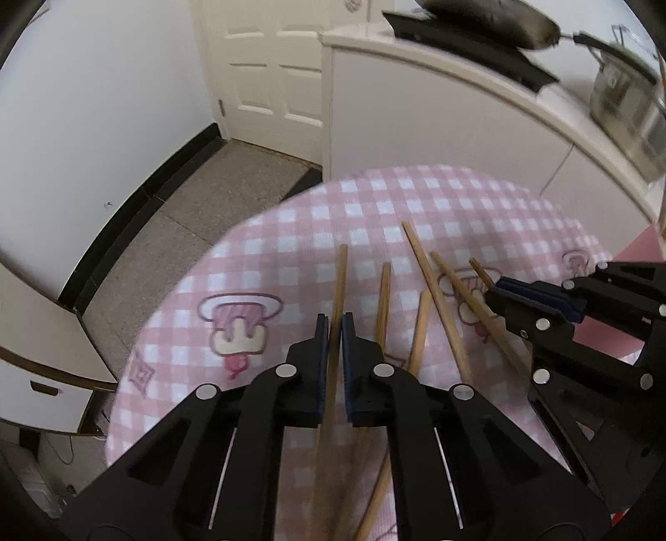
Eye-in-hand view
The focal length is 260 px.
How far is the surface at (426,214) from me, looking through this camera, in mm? The surface at (426,214) lies at roughly 184 mm from the camera.
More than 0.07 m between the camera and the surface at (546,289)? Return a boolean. True
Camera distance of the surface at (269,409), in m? Looking through the camera, the surface at (269,409) is about 0.060 m away.
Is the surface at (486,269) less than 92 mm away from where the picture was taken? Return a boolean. False
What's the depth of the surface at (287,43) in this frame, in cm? Seen from the camera, the surface at (287,43) lies at a depth of 73.1 cm.
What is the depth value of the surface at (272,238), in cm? From where the picture was taken, the surface at (272,238) is about 17.2 cm away.
